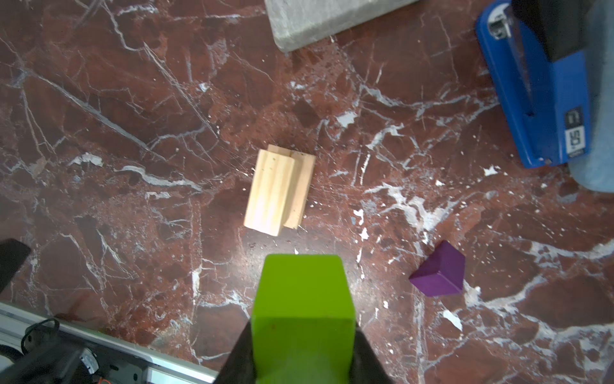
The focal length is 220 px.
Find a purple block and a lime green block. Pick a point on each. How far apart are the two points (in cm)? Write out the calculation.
Purple block: pixel (438, 277), depth ≈ 21.8 cm
Lime green block: pixel (303, 315), depth ≈ 6.1 cm
Gap in the image plane ≈ 14.7 cm
Depth gap = 21.8 − 6.1 = 15.7 cm
Straight-line distance = √(gap in the image plane² + depth gap²) = √(14.7² + 15.7²) = 21.5 cm
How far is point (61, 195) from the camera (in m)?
0.306
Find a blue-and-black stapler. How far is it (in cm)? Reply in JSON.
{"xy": [529, 32], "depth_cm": 17.4}
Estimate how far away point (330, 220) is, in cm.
25.5
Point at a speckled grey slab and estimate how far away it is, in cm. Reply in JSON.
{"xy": [303, 20], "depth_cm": 20.5}
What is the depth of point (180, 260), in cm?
28.8
